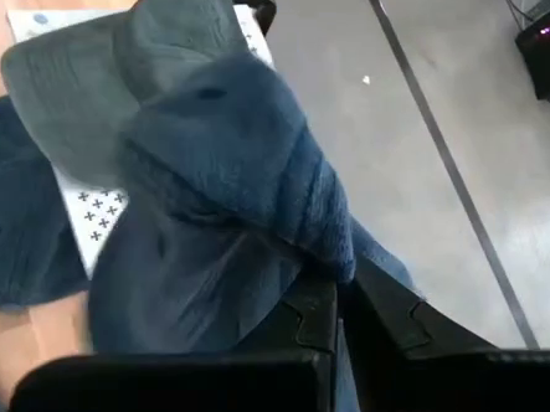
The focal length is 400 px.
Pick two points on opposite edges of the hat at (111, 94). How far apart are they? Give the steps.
Actual size ≈ 19.4 cm
Endpoints: (29, 132), (242, 36)
Apparent size = sqrt((242 - 29)^2 + (132 - 36)^2) = 234 px
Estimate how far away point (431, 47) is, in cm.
214.6
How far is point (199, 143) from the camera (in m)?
0.105
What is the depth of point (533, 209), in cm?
208.2
